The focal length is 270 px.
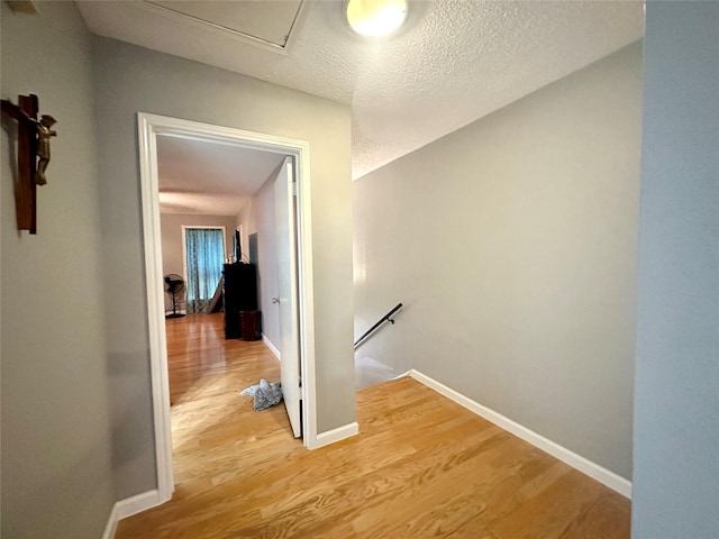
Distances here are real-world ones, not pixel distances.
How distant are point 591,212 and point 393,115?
4.78ft

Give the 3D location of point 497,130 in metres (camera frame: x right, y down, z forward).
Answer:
(1.02, -1.03, 1.99)

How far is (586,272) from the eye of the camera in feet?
5.12

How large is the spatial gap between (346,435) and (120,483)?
125 centimetres

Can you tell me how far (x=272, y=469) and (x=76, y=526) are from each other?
2.90 ft

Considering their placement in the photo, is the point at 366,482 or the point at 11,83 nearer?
the point at 11,83

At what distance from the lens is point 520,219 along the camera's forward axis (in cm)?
187

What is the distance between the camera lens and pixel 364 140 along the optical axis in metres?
2.53

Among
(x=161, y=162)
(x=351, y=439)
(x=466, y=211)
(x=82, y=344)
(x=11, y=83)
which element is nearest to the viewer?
(x=11, y=83)

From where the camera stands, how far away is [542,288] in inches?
69.8

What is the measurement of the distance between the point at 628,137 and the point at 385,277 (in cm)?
236

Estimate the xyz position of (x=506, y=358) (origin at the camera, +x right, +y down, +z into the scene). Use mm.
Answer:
(1092, 665, 1991)

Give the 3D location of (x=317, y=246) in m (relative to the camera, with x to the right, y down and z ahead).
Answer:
(-0.28, -0.15, 1.79)

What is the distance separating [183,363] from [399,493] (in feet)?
10.2

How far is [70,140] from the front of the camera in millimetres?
1006

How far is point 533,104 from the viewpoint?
1767 mm

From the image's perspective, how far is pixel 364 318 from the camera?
12.6 feet

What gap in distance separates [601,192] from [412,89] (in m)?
1.26

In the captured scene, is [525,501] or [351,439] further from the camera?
[351,439]

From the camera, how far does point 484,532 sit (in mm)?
1252

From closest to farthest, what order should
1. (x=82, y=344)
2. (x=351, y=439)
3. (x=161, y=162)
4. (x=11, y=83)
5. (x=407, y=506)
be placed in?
(x=11, y=83)
(x=82, y=344)
(x=407, y=506)
(x=351, y=439)
(x=161, y=162)

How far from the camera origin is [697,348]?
0.49 m
